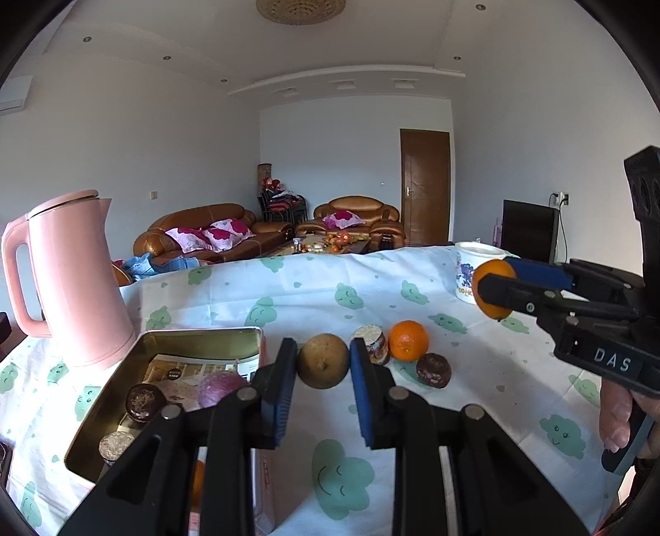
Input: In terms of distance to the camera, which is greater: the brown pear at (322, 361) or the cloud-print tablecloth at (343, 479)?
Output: The cloud-print tablecloth.
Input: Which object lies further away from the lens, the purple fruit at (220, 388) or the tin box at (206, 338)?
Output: The tin box.
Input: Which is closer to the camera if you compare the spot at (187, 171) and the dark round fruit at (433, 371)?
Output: The dark round fruit at (433, 371).
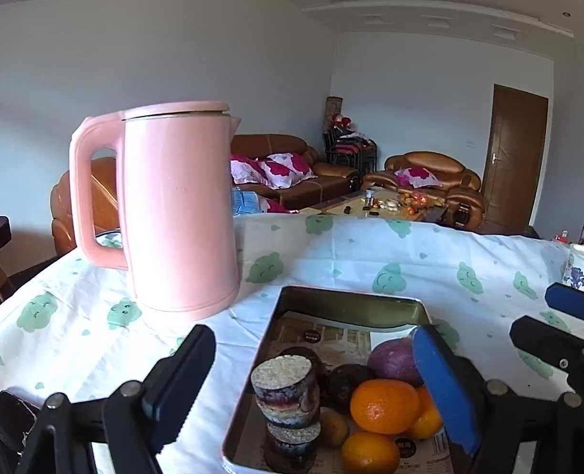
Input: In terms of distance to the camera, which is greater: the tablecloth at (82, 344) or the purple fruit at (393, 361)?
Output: The tablecloth.
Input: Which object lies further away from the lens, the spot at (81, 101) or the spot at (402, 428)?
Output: The spot at (81, 101).
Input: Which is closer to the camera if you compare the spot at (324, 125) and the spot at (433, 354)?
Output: The spot at (433, 354).
